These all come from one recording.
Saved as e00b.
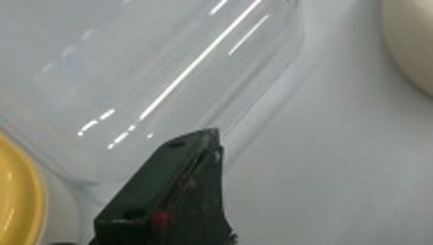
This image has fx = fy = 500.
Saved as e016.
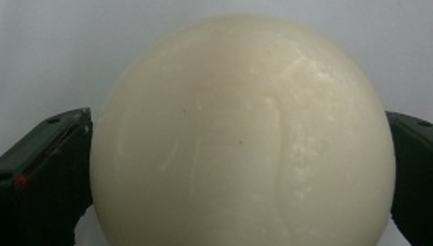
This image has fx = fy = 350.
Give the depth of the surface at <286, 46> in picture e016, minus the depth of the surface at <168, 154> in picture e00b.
-23 millimetres.
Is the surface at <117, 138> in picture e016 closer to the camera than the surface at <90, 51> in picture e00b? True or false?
True.
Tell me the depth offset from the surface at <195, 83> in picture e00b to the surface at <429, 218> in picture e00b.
About -38 millimetres.
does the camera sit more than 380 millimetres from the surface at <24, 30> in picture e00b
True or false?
False.
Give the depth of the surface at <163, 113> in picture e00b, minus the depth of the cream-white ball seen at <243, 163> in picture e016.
101 millimetres.
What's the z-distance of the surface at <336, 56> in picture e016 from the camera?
About 70 millimetres.
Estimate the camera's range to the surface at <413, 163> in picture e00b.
About 142 millimetres.
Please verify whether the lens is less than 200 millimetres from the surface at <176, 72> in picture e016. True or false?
True.
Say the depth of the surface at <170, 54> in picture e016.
About 66 millimetres.
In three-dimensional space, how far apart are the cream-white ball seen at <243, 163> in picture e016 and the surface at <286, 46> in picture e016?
About 24 millimetres.
